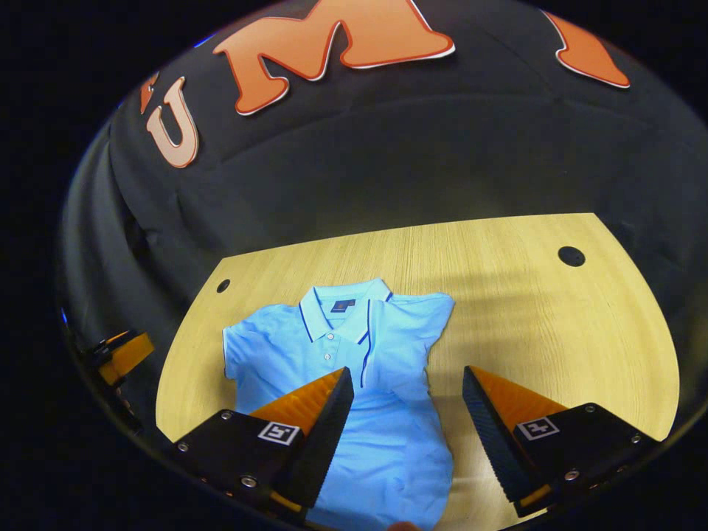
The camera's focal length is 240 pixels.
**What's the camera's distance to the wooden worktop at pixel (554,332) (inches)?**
Maybe 8.4 inches.

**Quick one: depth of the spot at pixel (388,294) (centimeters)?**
36.8 centimeters or so.

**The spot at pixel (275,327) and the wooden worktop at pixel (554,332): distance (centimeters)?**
Approximately 45.2 centimeters.

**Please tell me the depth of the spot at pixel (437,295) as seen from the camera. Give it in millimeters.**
That's 327 millimeters.

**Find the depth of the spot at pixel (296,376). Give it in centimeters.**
Roughly 32.0 centimeters from the viewpoint.

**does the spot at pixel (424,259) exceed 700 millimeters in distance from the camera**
No.

